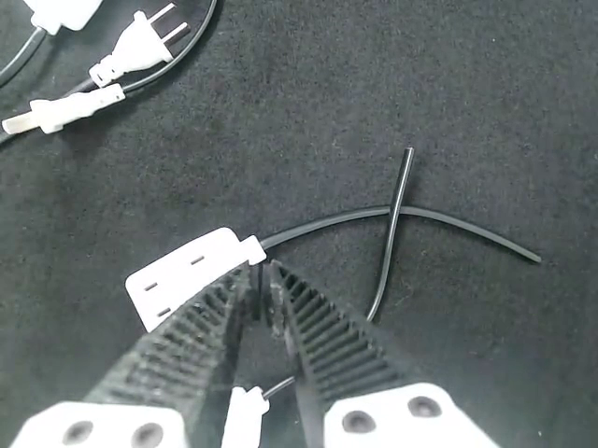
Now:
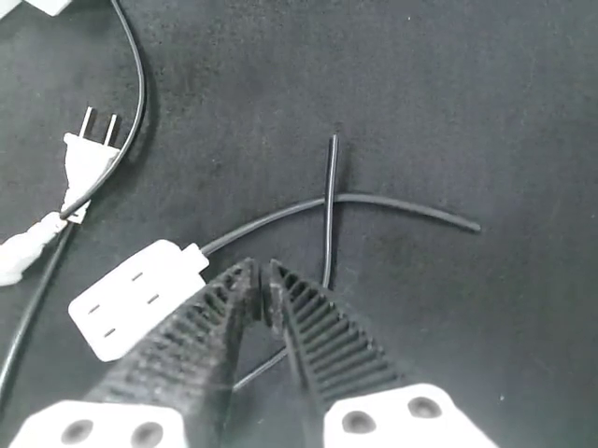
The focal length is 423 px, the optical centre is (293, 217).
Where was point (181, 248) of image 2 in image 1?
[240, 239]
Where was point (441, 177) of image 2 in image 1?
[508, 201]
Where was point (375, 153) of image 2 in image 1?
[444, 169]
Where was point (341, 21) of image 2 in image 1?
[425, 32]
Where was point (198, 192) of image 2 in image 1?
[262, 185]
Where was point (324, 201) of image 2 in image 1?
[389, 211]
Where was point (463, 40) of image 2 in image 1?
[546, 67]
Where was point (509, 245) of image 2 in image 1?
[569, 279]
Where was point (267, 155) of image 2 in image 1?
[335, 157]
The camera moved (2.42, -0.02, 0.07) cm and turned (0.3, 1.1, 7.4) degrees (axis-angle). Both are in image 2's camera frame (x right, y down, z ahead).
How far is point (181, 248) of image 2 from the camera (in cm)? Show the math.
Same point in image 1: (240, 239)
Lens distortion: small
Corrected for the turn = (240, 239) rotated by (-0.3, -1.1, -7.4) degrees = (235, 248)
Shift in x = 235 − 181 = 54 px
Pixels from centre = 235 − 293 = -58 px
Depth = (focal length × move right − pixels from centre × move ahead) ÷ shift = (423 × 2.42 − (-58) × 0.07) ÷ 54 = (1023.66 − (-4.06)) ÷ 54 = 1027.72 ÷ 54 = 19.0 cm
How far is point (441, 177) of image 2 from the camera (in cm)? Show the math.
Same point in image 1: (508, 201)
Lens distortion: small
Corrected for the turn = (508, 201) rotated by (-0.3, -1.1, -7.4) degrees = (494, 177)
Shift in x = 494 − 441 = 53 px
Pixels from centre = 494 − 293 = 201 px
Depth = (focal length × move right − pixels from centre × move ahead) ÷ shift = (423 × 2.42 − 201 × 0.07) ÷ 53 = (1023.66 − 14.07) ÷ 53 = 1009.59 ÷ 53 = 19.0 cm
